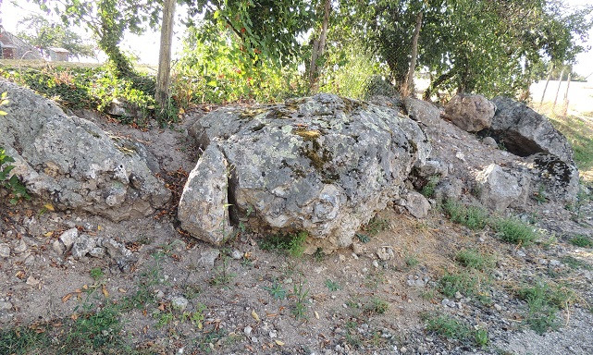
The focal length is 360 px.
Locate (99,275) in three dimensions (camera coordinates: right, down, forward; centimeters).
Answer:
(-177, 89, 327)

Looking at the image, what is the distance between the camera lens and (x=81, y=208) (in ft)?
11.6

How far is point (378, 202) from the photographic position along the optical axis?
15.2ft

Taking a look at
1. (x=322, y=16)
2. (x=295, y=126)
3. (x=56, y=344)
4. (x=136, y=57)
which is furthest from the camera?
(x=322, y=16)

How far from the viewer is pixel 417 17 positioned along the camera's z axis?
8688mm

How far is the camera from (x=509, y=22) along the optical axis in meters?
11.0

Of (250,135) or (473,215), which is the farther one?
(473,215)

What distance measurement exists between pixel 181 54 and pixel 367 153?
3266mm

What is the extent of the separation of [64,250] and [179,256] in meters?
1.01

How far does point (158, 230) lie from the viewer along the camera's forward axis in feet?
12.4

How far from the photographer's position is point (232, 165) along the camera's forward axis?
387 centimetres

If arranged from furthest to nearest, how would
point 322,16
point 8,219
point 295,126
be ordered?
1. point 322,16
2. point 295,126
3. point 8,219

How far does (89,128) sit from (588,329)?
18.3ft

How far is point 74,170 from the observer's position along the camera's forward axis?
3469mm

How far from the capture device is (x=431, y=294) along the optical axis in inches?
158

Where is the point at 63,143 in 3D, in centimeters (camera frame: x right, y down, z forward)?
(-224, -32, 349)

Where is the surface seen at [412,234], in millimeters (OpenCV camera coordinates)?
(1632, 803, 5133)

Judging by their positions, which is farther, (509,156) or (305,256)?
(509,156)

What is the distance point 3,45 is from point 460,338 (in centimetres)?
951

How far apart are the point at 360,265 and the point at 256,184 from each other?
159 cm

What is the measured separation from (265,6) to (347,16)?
82.2 inches

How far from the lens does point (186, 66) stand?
5.54 meters

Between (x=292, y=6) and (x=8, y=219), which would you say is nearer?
(x=8, y=219)
